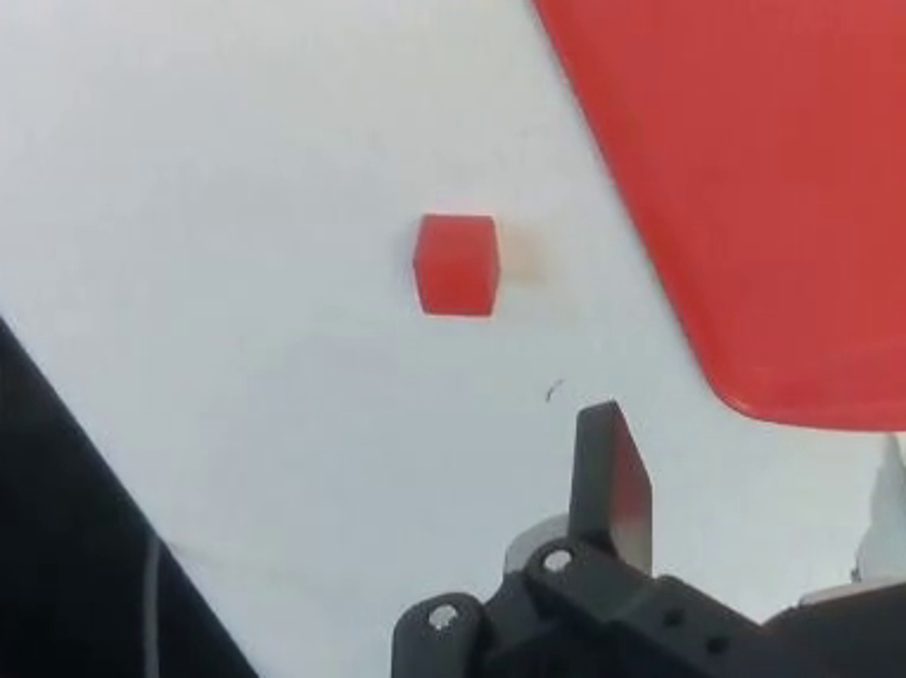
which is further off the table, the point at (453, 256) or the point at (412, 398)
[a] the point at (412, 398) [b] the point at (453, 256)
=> [b]
